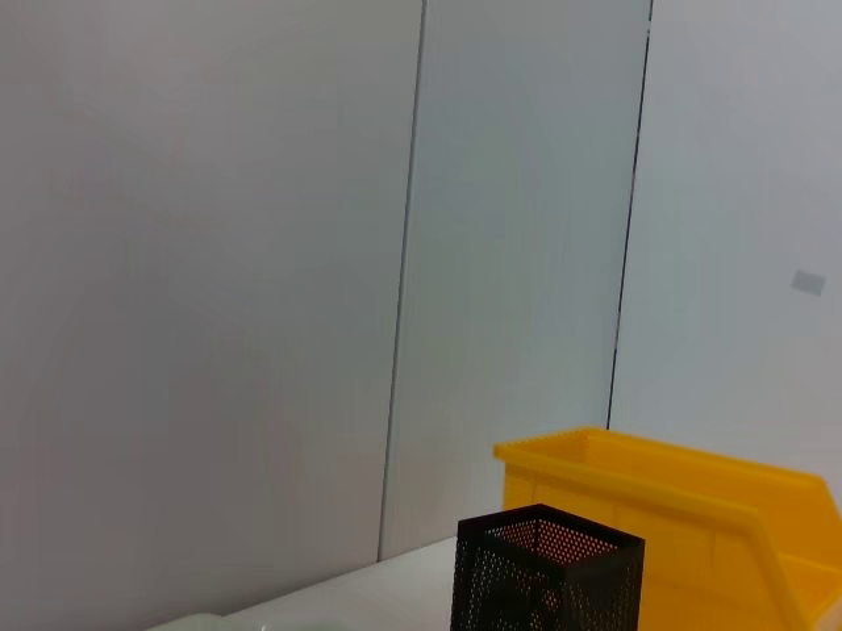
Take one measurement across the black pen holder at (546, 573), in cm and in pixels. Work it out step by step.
Physical span ~ 9.7 cm
Edge pixels: (455, 567), (642, 567)
Apparent span = 642 - 455 = 187 px
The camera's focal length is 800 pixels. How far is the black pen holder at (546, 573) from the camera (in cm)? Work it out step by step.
Depth = focal length * physical span / apparent span = 800 * 9.7 / 187 = 41.5 cm
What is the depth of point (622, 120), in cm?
90.2
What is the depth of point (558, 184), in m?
0.81
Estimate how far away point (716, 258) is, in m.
0.90
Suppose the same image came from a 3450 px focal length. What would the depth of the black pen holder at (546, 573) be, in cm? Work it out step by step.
Depth = focal length * physical span / apparent span = 3450 * 9.7 / 187 = 179.0 cm
